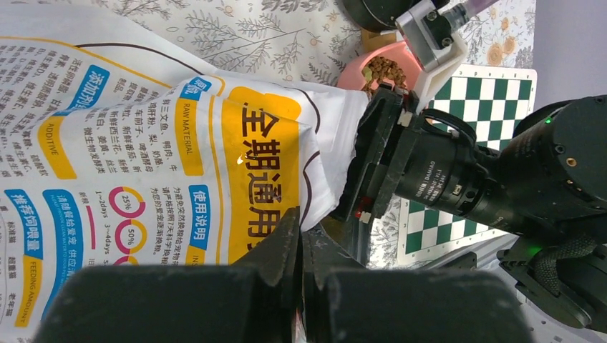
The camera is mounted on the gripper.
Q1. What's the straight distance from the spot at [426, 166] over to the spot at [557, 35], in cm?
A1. 57.2 centimeters

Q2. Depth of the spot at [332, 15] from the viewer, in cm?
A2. 38.8 centimeters

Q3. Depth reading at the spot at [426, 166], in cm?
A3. 21.4 centimeters

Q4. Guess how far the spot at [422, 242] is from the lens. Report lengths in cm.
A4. 54.7 centimeters

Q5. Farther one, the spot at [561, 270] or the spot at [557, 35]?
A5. the spot at [557, 35]

